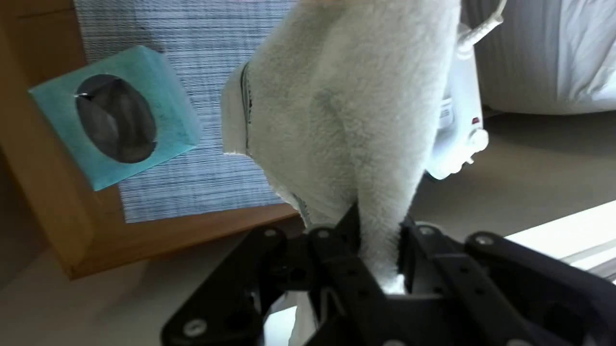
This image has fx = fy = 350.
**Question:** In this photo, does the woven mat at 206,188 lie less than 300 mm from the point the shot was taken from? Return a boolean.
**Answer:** False

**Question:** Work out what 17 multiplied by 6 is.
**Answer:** 102

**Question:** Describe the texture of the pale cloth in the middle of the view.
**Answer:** It looks soft and fuzzy, like terry towelling.

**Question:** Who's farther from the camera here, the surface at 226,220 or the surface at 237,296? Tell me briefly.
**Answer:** The surface at 226,220 is more distant.

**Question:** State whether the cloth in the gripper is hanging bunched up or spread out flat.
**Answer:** bunched up

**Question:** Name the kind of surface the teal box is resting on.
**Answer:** a woven mat with a wooden border

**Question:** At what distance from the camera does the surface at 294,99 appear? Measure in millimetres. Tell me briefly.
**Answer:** 149 mm or so.

